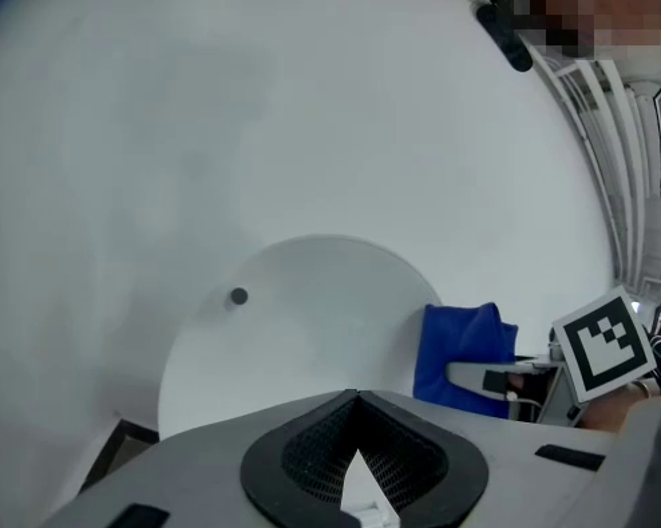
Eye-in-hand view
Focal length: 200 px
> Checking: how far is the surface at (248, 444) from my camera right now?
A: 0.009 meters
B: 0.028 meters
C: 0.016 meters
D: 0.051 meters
D
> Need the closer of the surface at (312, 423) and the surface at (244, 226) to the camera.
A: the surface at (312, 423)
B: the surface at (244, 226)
A
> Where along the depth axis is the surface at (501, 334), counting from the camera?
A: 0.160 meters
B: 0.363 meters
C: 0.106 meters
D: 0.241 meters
A
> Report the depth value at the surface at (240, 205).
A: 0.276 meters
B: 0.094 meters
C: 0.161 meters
A
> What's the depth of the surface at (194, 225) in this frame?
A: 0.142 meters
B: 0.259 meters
B
